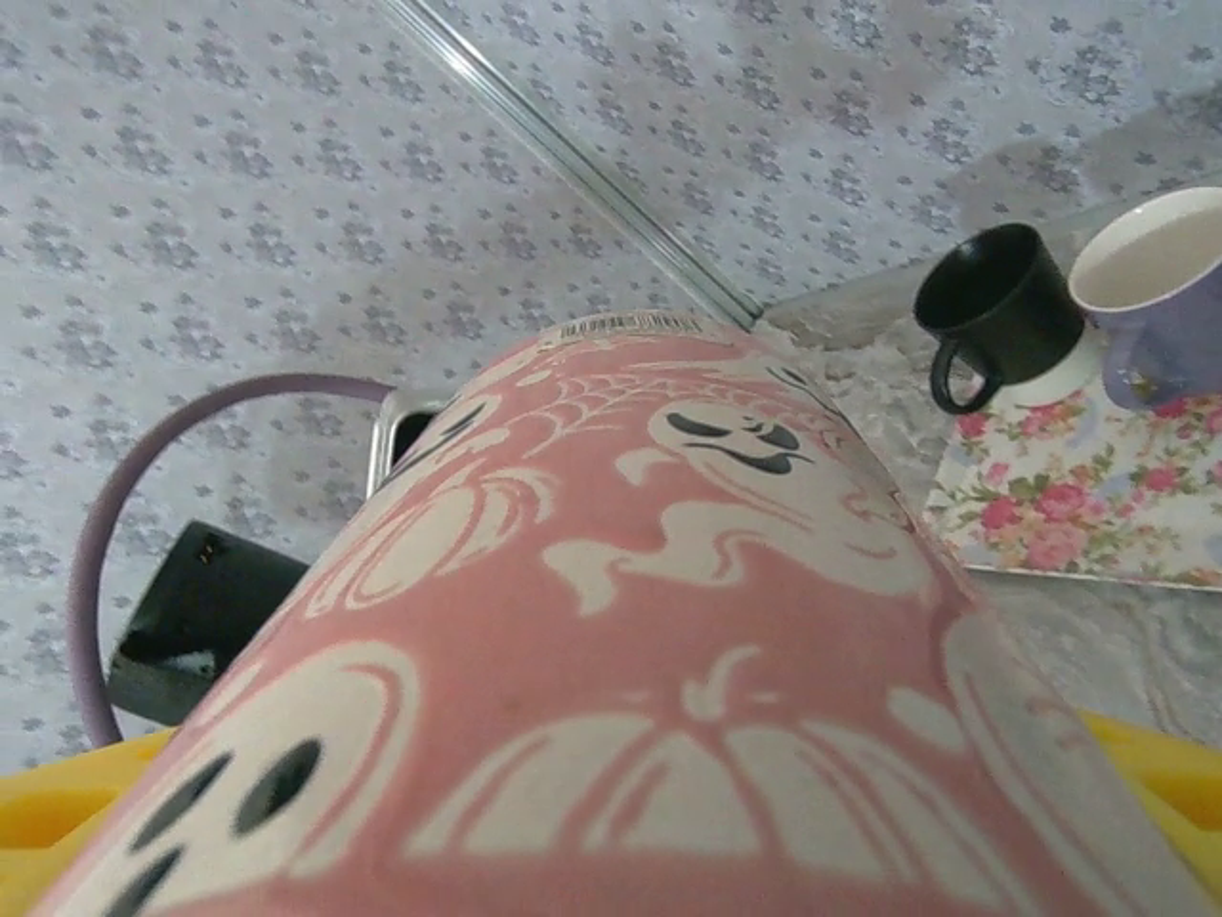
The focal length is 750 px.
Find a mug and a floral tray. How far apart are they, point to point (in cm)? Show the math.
Mug: at (1148, 276), depth ~ 43.4 cm
Floral tray: at (1083, 488), depth ~ 45.7 cm
Gap across the image ~ 12.8 cm
Depth gap = 45.7 - 43.4 = 2.3 cm
Total distance = sqrt(gap across the image**2 + depth gap**2) = sqrt(12.8**2 + 2.3**2) = 13.0 cm
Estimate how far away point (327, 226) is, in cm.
74.9
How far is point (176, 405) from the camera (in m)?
0.680
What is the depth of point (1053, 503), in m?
0.467
